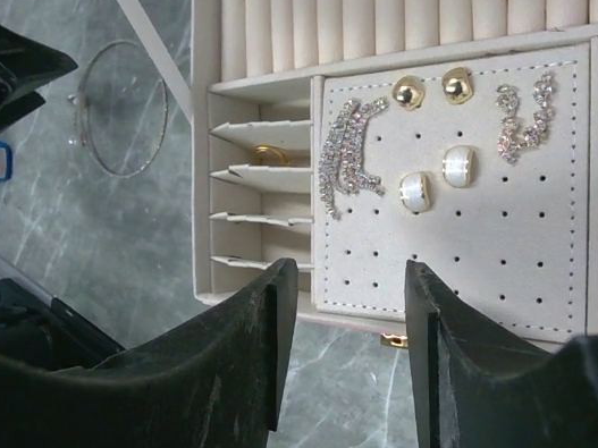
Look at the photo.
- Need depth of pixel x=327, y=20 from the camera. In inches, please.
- 8.2 in
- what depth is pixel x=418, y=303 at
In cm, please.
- 10.5 cm
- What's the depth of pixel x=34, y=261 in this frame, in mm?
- 507 mm
